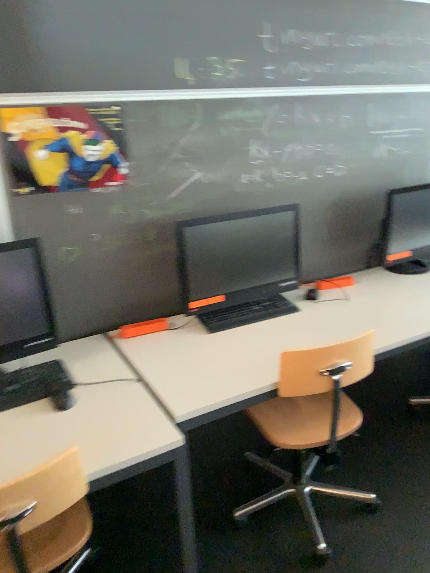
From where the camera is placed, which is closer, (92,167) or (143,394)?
(143,394)

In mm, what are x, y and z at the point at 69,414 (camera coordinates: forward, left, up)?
(1434, 436, -404)

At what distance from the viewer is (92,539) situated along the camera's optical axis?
1.86m

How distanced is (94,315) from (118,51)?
3.45ft

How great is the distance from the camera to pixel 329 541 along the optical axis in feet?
5.96

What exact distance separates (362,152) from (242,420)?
153cm

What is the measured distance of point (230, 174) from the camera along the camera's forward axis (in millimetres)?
2104

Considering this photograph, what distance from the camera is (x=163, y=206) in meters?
1.99

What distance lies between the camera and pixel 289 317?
2043 millimetres

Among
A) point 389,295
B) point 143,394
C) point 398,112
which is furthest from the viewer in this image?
point 398,112

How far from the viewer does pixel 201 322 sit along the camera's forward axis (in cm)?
201

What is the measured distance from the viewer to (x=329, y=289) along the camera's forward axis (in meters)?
2.32

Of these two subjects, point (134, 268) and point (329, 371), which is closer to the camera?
point (329, 371)

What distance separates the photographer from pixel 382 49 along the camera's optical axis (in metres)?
2.46

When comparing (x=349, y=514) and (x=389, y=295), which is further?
(x=389, y=295)

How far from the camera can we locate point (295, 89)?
223 cm

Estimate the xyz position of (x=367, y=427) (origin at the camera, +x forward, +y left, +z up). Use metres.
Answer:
(2.47, -0.79, -0.76)

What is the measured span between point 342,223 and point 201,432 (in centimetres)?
131

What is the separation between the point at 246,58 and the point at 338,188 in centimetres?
77

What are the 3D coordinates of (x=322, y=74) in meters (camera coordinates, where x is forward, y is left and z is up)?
(2.32, -0.53, 1.01)

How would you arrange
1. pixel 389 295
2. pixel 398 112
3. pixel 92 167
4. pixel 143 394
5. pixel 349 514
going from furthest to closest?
pixel 398 112 > pixel 389 295 > pixel 349 514 > pixel 92 167 > pixel 143 394

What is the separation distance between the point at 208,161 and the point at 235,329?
2.37 ft

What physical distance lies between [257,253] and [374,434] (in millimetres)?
1162
